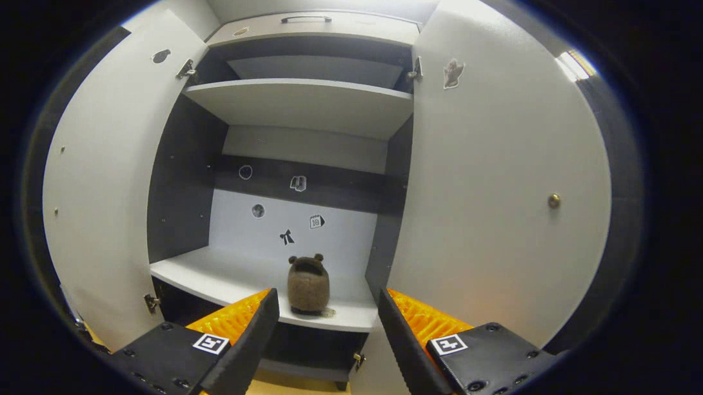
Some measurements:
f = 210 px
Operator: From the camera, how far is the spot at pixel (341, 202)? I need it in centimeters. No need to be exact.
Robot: Depth: 55 centimeters.
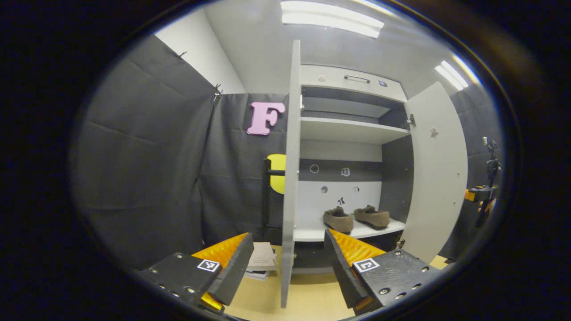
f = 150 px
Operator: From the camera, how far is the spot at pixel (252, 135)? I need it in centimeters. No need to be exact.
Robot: Depth: 114 centimeters.
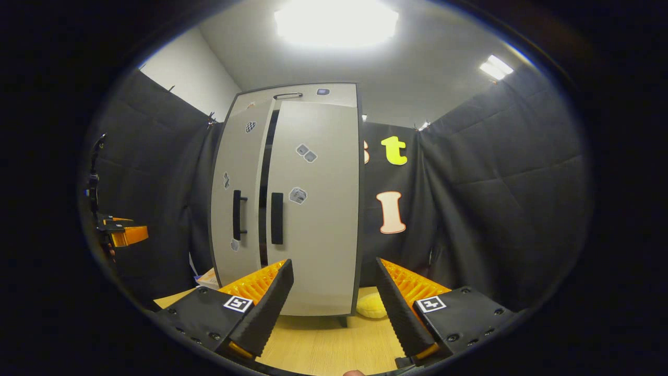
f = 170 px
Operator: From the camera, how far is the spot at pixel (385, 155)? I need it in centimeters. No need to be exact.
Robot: Depth: 114 centimeters.
